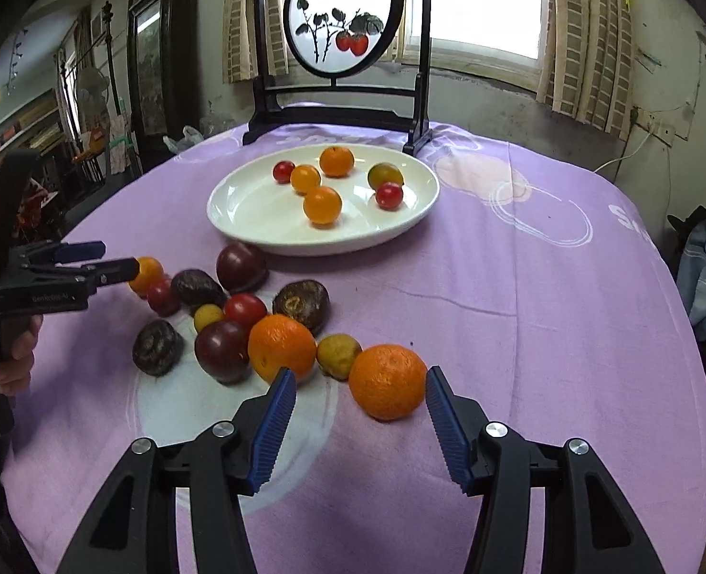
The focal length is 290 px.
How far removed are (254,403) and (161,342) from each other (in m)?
0.134

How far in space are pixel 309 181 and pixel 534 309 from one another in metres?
0.264

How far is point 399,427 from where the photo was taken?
0.156 m

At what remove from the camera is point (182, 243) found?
0.289 m

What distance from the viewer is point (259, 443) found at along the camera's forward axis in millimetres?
72

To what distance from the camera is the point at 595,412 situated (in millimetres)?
140

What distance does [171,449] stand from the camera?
66 millimetres

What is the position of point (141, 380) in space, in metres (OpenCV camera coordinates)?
(-0.161, 0.068, 0.172)

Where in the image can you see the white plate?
(246, 230)

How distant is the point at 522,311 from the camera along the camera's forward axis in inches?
8.39

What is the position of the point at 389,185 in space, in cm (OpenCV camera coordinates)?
(3.8, -10.7, 29.5)

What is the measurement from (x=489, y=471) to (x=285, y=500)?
11.8 cm

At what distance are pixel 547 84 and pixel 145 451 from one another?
109.4 cm

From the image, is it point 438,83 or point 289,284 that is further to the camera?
point 438,83

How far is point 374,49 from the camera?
35.6 cm

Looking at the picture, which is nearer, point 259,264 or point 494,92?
point 259,264

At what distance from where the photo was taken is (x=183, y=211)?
0.337m

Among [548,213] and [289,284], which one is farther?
[548,213]

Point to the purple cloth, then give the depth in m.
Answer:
(526, 356), 0.183 m
